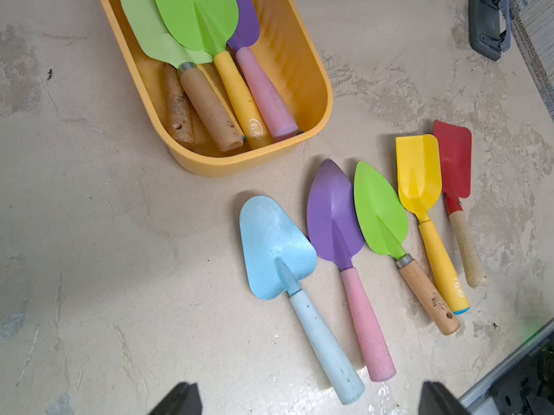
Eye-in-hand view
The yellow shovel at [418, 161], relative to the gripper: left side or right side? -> Right, judging by the image.
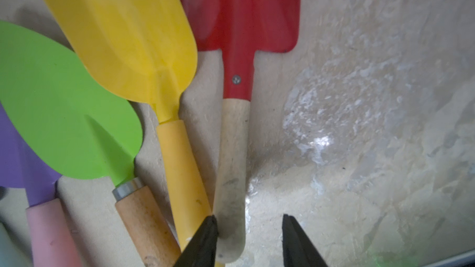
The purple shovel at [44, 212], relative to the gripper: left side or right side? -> Left, judging by the image.
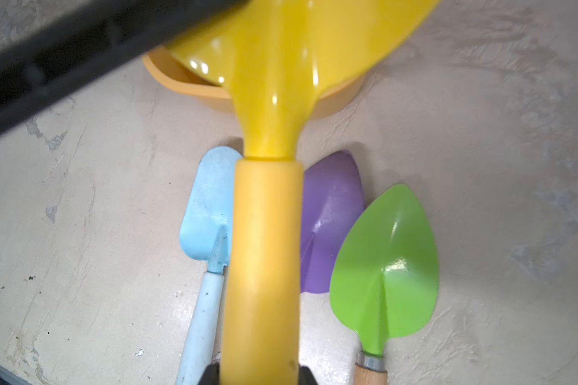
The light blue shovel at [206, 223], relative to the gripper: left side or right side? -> Left, judging by the image.
